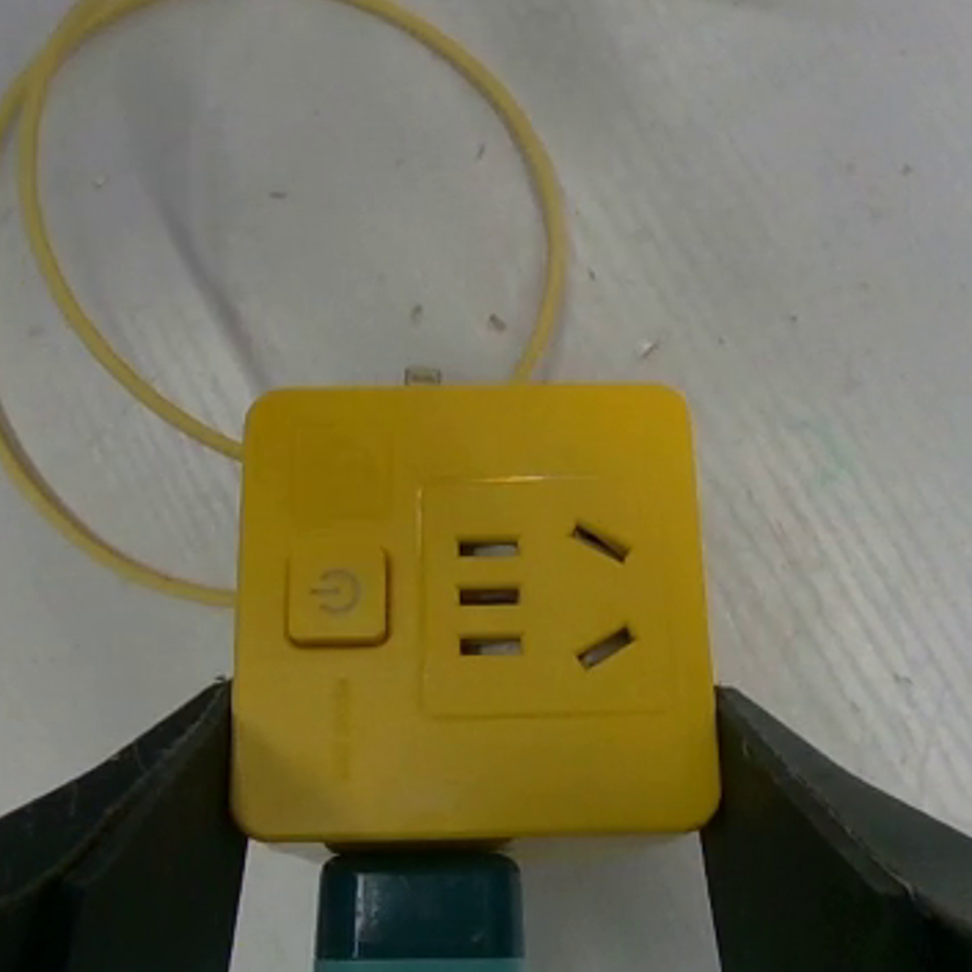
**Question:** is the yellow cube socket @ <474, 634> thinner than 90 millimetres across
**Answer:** yes

